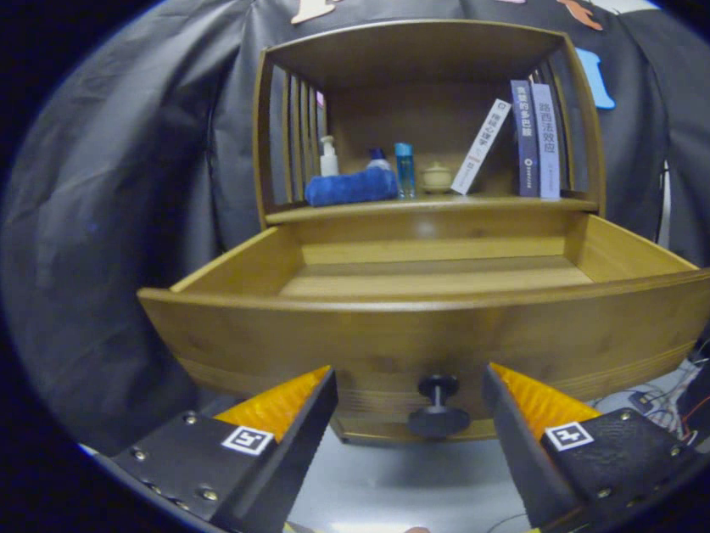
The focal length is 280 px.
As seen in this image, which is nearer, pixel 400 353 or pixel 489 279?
pixel 400 353

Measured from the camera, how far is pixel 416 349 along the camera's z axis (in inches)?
5.54

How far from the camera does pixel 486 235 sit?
17.06 inches

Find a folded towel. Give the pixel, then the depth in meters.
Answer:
[350,187], 0.483 meters

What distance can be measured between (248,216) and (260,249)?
0.484m

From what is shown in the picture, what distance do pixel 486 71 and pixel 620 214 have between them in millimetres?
679

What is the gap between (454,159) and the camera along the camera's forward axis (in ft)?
2.104

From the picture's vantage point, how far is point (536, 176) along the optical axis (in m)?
0.391

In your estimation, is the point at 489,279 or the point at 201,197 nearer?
the point at 489,279

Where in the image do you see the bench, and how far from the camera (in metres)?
[431,205], 0.367 metres

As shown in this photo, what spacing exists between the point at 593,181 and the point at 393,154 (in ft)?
1.665

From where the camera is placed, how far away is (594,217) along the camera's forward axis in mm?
287

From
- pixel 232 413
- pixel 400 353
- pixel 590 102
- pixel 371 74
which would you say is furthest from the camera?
pixel 371 74

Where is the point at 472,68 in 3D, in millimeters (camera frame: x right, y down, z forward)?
(241, -548, 450)

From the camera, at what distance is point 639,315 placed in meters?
0.099

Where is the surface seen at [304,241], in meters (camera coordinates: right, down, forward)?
(-0.097, -0.053, 0.515)

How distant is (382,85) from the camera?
1.985 feet

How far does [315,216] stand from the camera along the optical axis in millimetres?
419

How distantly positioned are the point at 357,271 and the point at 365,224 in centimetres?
9.3
